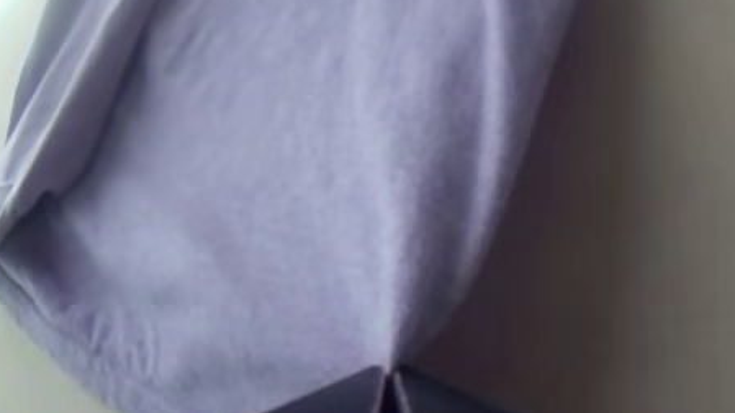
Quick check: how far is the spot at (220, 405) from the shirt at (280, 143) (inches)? 3.8 in
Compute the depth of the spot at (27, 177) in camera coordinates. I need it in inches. 9.6 in or so.
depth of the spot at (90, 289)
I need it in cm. The depth is 22.9 cm.
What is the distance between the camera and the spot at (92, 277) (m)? The spot at (92, 277) sits about 0.231 m away.
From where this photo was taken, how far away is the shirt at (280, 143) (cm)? Looks like 20.2 cm.
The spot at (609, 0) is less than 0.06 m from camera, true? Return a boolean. false
